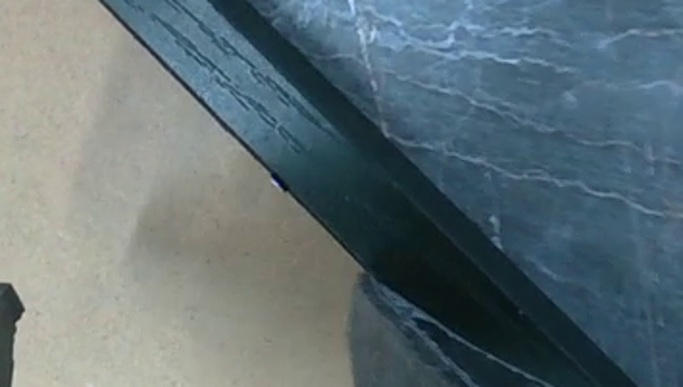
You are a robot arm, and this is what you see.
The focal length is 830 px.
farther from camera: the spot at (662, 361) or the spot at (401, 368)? The spot at (662, 361)
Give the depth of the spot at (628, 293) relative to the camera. 15.4 cm
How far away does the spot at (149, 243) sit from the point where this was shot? 16.9 cm
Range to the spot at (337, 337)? 16.3 cm
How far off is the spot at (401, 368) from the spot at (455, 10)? 6.5 cm
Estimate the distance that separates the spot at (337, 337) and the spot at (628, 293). 5.2 cm
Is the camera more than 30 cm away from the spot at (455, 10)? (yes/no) No
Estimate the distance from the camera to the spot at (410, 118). 15.5 cm
